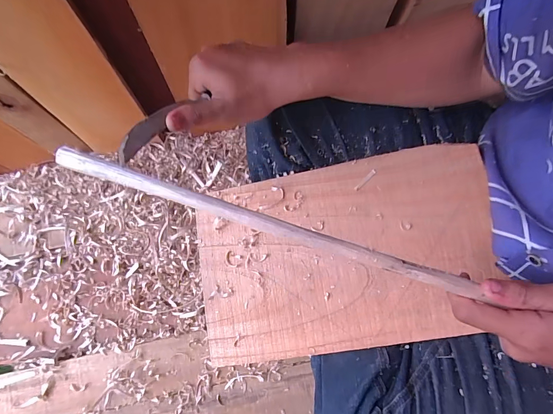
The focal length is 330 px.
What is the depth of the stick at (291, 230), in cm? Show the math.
Endpoints: (56, 154), (482, 293)
True size ≈ 33.7 cm
Size in pixels = √((482 − 56)² + (293 − 154)²) = 448 px
Depth = focal length × true size ÷ size in pixels = 330 × 33.7 ÷ 448 = 24.8 cm
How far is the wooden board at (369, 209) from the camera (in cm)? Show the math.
Endpoints: (200, 271), (491, 231)
True size ≈ 32.3 cm
Size in pixels = √((491 − 200)² + (271 − 231)²) = 294 px
Depth = focal length × true size ÷ size in pixels = 330 × 32.3 ÷ 294 = 36.3 cm
